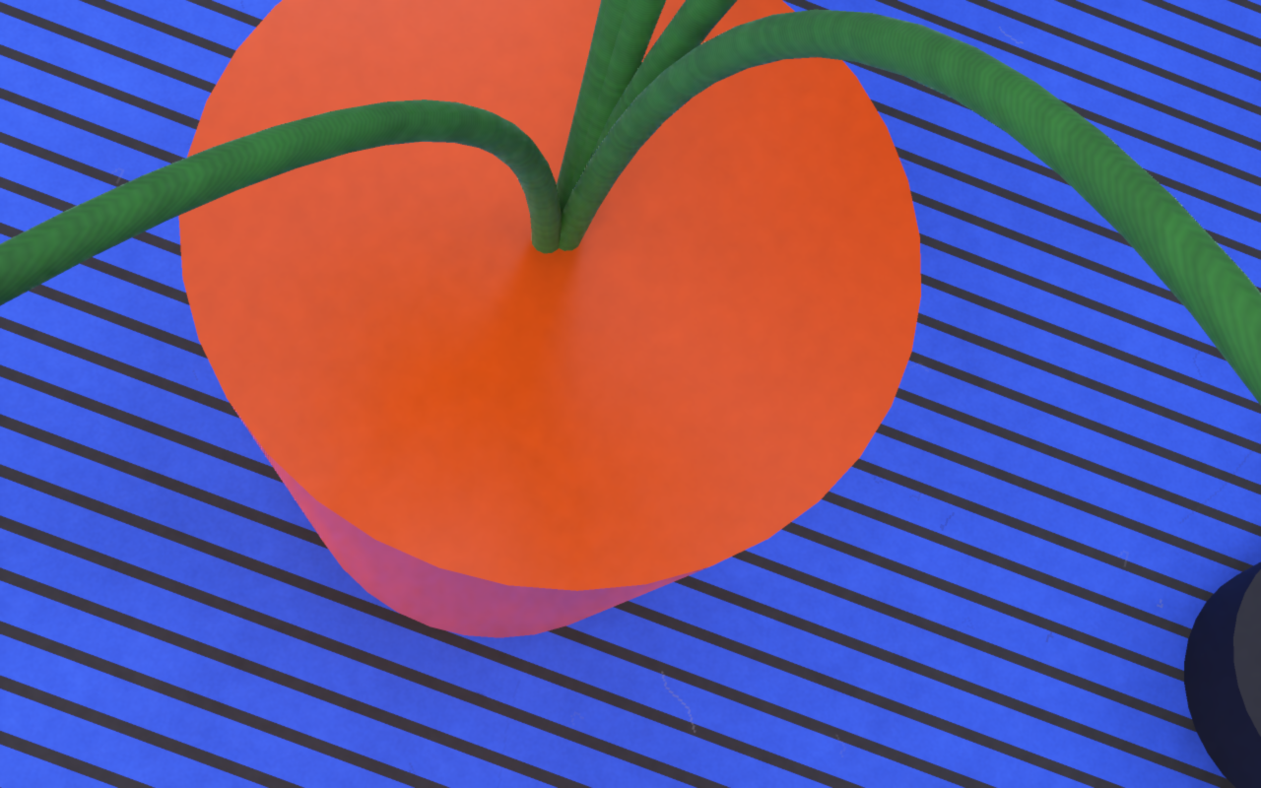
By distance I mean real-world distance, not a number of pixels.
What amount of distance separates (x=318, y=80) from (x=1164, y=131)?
0.647 feet

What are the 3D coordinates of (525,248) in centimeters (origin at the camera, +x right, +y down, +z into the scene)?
(-1.4, -1.9, 24.3)

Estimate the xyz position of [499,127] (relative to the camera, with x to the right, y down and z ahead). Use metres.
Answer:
(-0.013, -0.027, 0.190)

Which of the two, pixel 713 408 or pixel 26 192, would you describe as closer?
pixel 713 408

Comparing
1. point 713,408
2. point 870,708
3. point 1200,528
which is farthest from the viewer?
point 1200,528

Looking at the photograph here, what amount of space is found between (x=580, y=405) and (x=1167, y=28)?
0.20 m

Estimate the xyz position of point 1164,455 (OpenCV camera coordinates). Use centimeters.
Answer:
(10.1, 1.2, 34.9)

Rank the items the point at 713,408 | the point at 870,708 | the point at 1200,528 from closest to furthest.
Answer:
the point at 713,408 → the point at 870,708 → the point at 1200,528

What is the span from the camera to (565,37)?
255 mm

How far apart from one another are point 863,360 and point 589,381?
0.04 m

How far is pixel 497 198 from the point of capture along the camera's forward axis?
0.804ft

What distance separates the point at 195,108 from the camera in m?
0.34

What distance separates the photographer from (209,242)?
0.24 metres

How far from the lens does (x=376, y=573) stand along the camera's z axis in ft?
0.88

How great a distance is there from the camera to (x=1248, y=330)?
10.9cm

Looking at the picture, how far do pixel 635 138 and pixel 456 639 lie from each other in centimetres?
13.4

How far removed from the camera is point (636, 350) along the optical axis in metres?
0.24

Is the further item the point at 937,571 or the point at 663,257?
the point at 937,571

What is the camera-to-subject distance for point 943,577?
33.3 centimetres

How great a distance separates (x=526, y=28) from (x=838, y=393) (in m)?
0.07

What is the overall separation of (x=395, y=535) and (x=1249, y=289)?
135 mm

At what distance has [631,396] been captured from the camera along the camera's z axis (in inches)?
9.38

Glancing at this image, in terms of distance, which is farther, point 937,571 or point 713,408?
point 937,571
